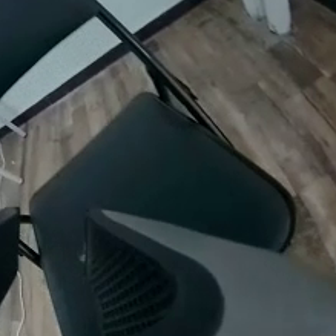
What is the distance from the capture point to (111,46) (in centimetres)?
113.6

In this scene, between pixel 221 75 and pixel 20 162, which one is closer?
pixel 221 75

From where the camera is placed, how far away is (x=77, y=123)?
3.840 feet

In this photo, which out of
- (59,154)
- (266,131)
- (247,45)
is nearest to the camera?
(266,131)

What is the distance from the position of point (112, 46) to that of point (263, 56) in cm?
74.8

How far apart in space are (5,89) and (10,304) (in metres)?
1.024

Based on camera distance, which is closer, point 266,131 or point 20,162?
point 266,131

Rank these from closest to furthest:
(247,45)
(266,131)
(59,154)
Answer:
(266,131), (247,45), (59,154)

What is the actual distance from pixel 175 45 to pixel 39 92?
0.853 meters

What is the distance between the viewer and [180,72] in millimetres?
1026

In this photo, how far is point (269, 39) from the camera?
0.911 metres

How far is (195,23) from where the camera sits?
3.570 feet

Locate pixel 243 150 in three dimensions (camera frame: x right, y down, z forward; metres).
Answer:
(0.246, -0.048, 0.825)

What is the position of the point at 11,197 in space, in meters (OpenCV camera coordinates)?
(-0.857, 0.221, 1.155)

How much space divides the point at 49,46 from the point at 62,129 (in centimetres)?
98.5

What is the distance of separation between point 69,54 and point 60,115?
0.378 meters

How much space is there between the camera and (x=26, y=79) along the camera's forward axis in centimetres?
108.4

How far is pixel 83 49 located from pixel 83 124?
421 mm

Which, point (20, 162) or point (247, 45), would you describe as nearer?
point (247, 45)

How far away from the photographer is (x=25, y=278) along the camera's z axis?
35.30 inches

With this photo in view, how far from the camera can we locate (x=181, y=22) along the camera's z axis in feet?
3.709

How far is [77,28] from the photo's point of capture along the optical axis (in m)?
0.305

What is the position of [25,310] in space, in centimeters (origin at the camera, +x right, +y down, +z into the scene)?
(-51.1, 64.5, 83.7)
